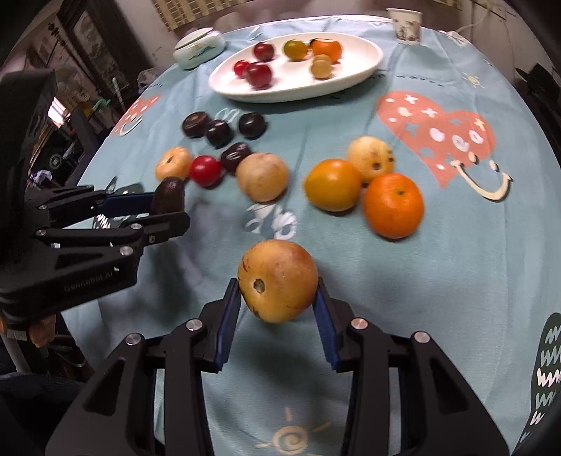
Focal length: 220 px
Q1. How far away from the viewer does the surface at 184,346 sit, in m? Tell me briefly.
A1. The surface at 184,346 sits 0.064 m from the camera.

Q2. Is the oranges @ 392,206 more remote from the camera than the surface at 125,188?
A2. no

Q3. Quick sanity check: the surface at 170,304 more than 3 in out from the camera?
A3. yes

